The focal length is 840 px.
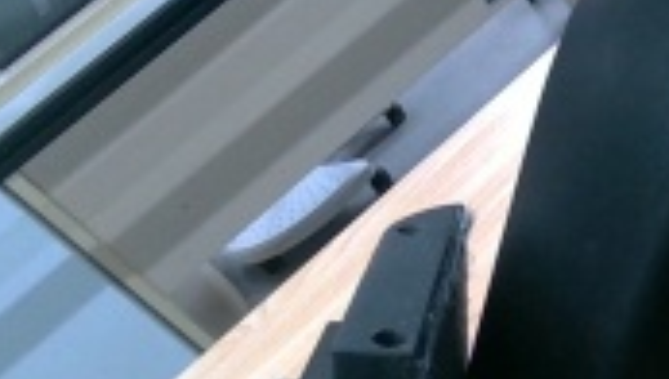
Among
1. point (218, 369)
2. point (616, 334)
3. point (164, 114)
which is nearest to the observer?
point (616, 334)

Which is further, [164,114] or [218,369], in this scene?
[164,114]

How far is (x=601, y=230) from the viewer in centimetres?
7.7

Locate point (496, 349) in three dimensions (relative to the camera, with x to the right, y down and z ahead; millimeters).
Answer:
(17, 17, 89)

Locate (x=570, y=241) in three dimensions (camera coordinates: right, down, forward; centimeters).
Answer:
(2.3, 0.5, 8.1)

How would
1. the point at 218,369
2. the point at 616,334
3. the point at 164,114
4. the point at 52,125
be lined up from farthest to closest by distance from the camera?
the point at 164,114
the point at 52,125
the point at 218,369
the point at 616,334

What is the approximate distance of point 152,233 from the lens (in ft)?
5.076

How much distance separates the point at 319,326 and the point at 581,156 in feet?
1.363

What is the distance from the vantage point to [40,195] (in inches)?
57.53

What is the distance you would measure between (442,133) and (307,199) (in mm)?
371

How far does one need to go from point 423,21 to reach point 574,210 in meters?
1.572

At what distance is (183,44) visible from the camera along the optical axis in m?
1.497

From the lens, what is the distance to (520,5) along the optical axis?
2.420 meters

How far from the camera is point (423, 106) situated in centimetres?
232.7

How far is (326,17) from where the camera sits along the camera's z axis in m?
1.566

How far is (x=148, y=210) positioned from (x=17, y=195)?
19.9 centimetres

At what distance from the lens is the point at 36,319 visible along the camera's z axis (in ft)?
4.772

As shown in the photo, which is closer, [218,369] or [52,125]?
[218,369]

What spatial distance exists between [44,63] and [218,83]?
0.895 ft

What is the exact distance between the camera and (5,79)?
140.3 cm

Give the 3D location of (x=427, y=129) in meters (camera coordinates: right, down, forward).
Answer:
(0.247, -0.156, 2.202)

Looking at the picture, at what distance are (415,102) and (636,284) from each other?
2.321 m
